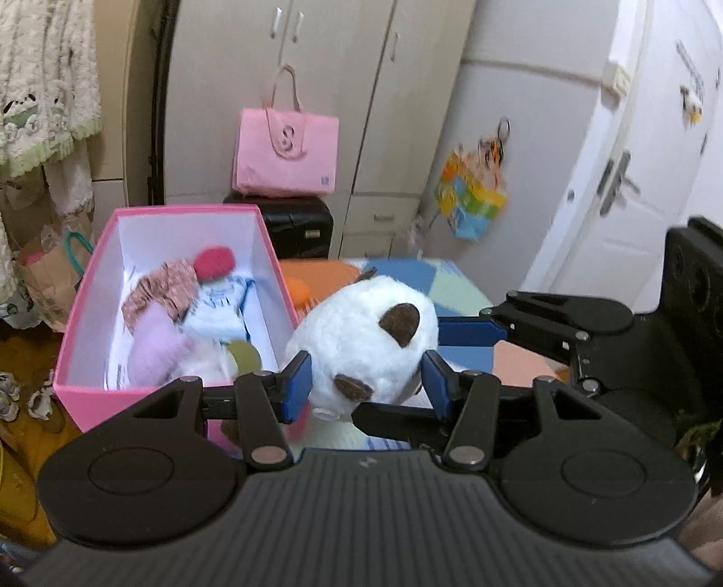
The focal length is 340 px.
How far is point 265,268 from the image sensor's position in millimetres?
380

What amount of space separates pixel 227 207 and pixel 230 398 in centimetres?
37.6

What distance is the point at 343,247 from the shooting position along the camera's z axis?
1.435 metres

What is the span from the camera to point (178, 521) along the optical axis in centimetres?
3.6

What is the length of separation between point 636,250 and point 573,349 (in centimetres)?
137.9

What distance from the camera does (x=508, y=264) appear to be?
1027 millimetres

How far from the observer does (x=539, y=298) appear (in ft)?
0.626

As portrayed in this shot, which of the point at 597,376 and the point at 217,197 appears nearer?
the point at 597,376

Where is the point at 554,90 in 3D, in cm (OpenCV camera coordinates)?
(57.1, -57.3, 78.5)

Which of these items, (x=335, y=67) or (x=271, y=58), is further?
(x=335, y=67)

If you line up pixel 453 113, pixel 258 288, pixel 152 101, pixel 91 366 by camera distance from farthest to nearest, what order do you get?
pixel 453 113, pixel 152 101, pixel 258 288, pixel 91 366

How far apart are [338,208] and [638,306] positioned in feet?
5.197

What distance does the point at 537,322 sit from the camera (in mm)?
167

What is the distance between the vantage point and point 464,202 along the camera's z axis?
1.051m

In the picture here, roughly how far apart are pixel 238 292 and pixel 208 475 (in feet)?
1.267

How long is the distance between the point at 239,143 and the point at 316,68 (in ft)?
1.174

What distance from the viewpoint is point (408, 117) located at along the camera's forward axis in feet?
3.901

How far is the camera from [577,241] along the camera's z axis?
0.915 meters

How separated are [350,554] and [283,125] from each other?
42.26 inches

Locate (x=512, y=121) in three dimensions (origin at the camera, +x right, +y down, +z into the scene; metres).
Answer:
(0.492, -0.528, 0.966)

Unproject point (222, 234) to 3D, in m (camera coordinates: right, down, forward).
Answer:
(-0.196, -0.061, 0.431)

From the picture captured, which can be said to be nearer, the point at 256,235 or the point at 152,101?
the point at 256,235

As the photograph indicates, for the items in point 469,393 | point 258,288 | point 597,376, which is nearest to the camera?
point 469,393
